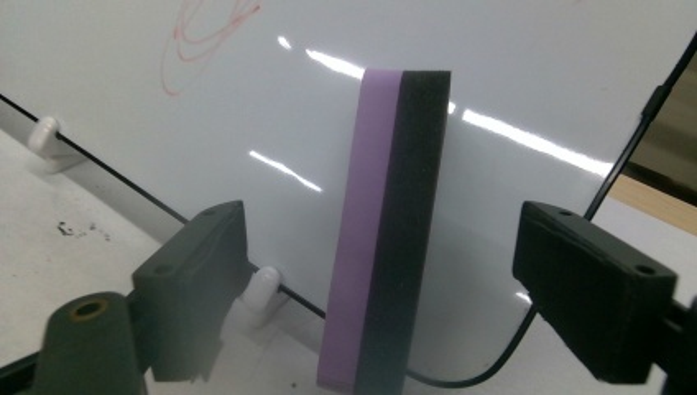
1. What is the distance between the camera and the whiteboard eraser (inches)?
~4.3 inches.
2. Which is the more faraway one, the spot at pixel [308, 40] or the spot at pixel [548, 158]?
The spot at pixel [308, 40].
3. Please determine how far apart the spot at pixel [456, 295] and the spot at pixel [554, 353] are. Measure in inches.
~4.1 inches.
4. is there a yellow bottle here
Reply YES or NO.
NO.
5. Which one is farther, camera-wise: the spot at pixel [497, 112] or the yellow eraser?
Not in frame.
